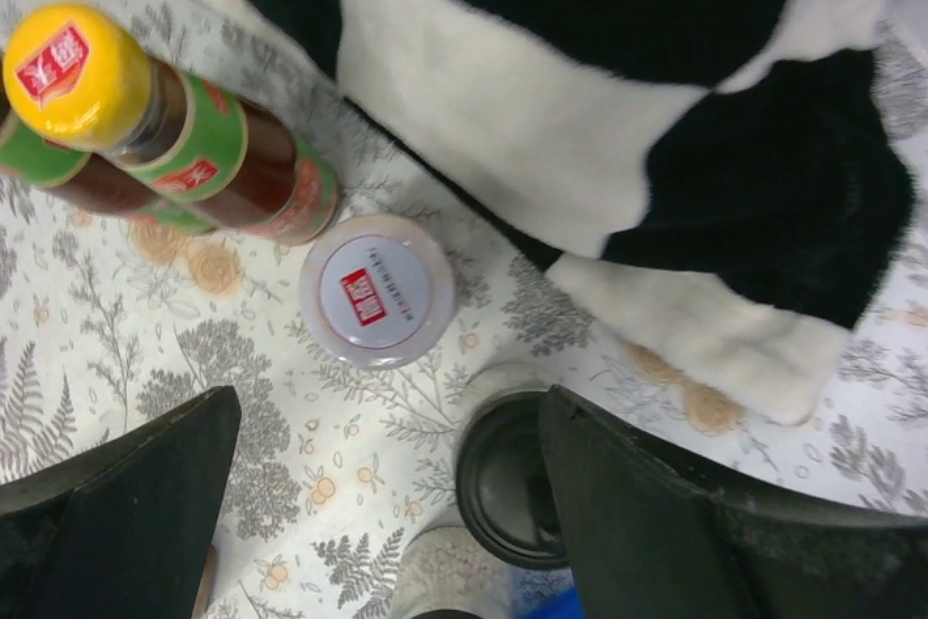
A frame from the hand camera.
Edge to edge, the white-lidded jar @ (378, 287) spans 6.0 cm.
